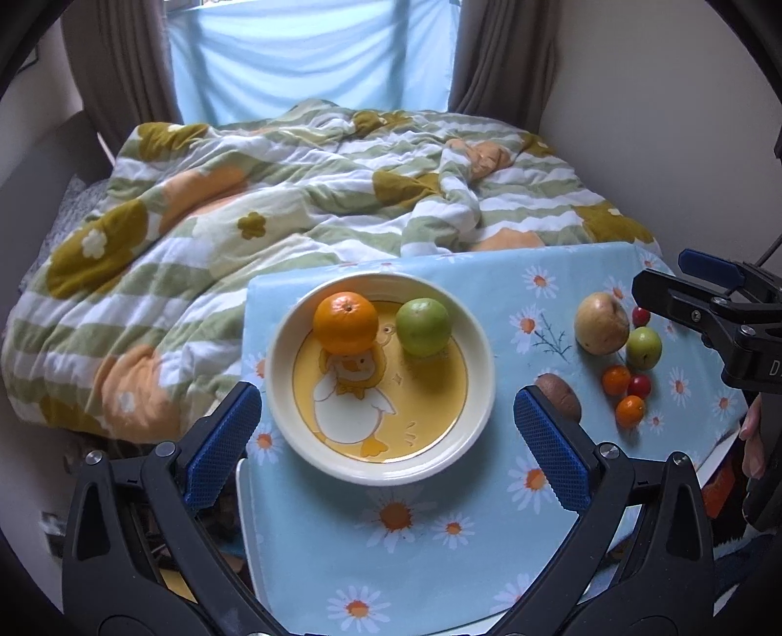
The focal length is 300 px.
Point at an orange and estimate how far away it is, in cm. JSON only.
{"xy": [346, 323], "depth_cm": 24.6}
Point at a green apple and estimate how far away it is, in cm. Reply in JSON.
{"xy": [422, 319], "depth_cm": 25.3}
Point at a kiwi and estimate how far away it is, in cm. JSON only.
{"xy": [552, 385], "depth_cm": 24.2}
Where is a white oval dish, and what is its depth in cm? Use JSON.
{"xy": [397, 288], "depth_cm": 30.3}
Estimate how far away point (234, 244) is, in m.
0.58
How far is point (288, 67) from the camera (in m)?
0.98
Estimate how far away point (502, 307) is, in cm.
32.7
